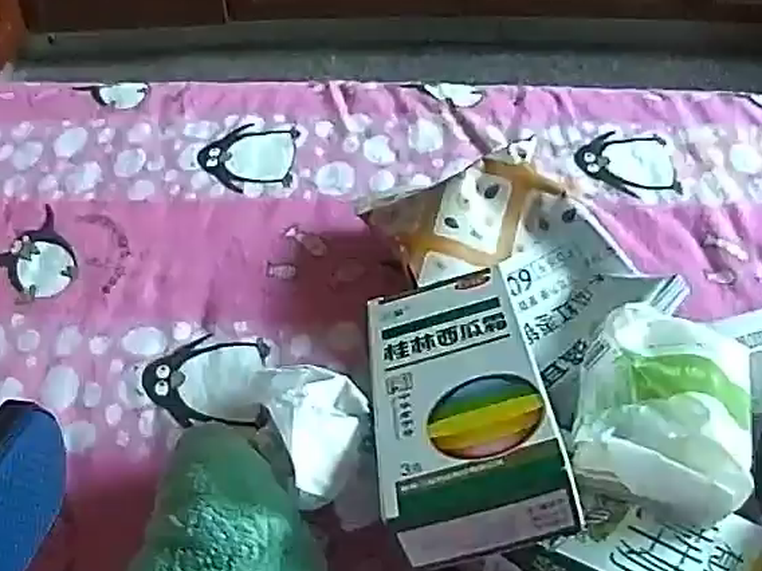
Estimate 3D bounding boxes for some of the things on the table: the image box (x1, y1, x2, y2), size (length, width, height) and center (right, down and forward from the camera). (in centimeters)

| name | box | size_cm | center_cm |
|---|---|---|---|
| green white carton | [368, 268, 585, 567] | [9.8, 5.0, 7.0] | [2.2, 4.7, 25.9] |

